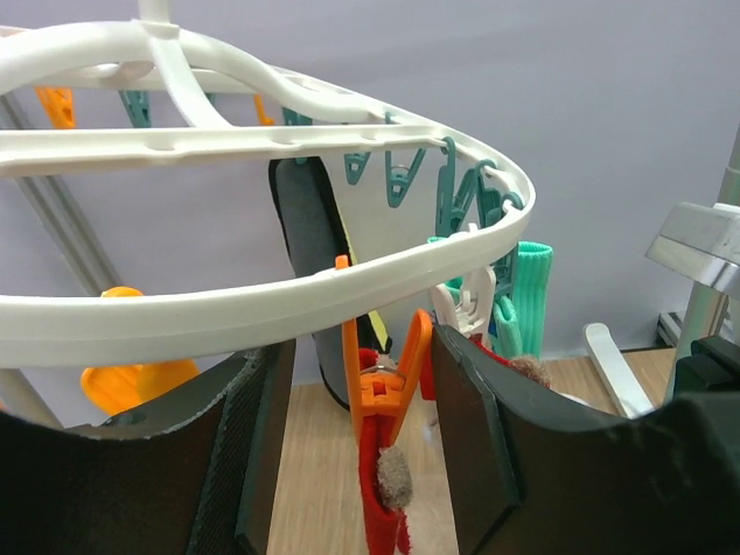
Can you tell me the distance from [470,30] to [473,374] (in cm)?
42.4

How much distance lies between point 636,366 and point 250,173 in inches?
20.04

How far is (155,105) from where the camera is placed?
46.7 centimetres

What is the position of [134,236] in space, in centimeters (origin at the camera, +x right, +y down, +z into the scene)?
(-29.2, -5.1, 56.7)

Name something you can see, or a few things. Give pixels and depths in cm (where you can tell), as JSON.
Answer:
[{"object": "red sock", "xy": [383, 499]}, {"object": "ribbed teal sock", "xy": [529, 289], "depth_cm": 31.3}, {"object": "black sock", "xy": [307, 241], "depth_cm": 46.1}, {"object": "orange peg", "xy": [383, 374], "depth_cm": 15.8}]

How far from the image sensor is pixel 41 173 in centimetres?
17.1

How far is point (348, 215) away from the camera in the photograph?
541 mm

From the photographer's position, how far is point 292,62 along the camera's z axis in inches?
17.73

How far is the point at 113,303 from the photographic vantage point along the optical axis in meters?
0.099

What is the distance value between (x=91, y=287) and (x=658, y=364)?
71.0cm

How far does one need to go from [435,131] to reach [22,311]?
0.271 metres

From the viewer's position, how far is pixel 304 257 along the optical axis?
1.538ft

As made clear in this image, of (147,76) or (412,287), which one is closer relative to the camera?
(412,287)

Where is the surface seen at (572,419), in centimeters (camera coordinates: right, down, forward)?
(3.2, 2.2, 7.1)

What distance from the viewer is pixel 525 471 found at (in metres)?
0.063

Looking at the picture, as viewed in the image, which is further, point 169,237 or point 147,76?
point 169,237

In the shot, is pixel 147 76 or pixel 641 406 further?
pixel 641 406

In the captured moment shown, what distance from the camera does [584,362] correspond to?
22.51 inches
